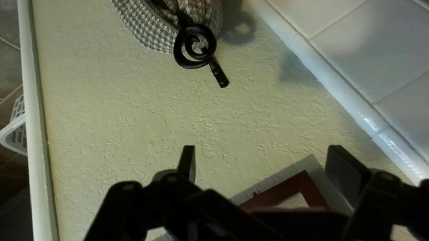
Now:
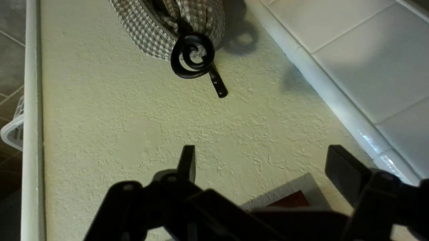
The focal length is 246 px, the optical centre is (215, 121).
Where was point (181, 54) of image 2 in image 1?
[183, 45]
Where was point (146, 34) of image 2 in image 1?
[147, 28]
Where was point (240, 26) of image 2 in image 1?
[237, 17]
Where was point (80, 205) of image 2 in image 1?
[90, 199]
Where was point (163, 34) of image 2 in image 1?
[164, 27]
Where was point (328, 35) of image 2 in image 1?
[324, 21]
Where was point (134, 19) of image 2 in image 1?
[134, 13]
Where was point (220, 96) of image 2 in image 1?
[221, 86]
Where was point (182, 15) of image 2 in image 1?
[181, 7]
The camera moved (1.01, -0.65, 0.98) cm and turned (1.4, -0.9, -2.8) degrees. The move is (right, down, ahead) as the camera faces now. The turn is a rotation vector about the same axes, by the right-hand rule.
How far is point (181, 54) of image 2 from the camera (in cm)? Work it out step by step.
In image 1: (183, 45)
Lens distortion: small
Without the rotation = (183, 45) rotated by (-1.4, 0.9, 2.8) degrees = (191, 50)
Shift in x = 191 - 181 = 10 px
Pixels from centre = 191 - 215 = -24 px
Depth = (focal length * move right - pixels from centre * move ahead) / shift = (246 * 1.01 - (-24) * 0.98) / 10 = (248.46 - (-23.52)) / 10 = 271.98 / 10 = 27.2 cm
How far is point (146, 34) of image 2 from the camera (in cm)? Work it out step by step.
In image 1: (147, 28)
Lens distortion: small
Without the rotation = (147, 28) rotated by (-1.4, 0.9, 2.8) degrees = (156, 32)
Shift in x = 156 - 146 = 10 px
Pixels from centre = 156 - 215 = -59 px
Depth = (focal length * move right - pixels from centre * move ahead) / shift = (246 * 1.01 - (-59) * 0.98) / 10 = (248.46 - (-57.82)) / 10 = 306.28 / 10 = 30.6 cm
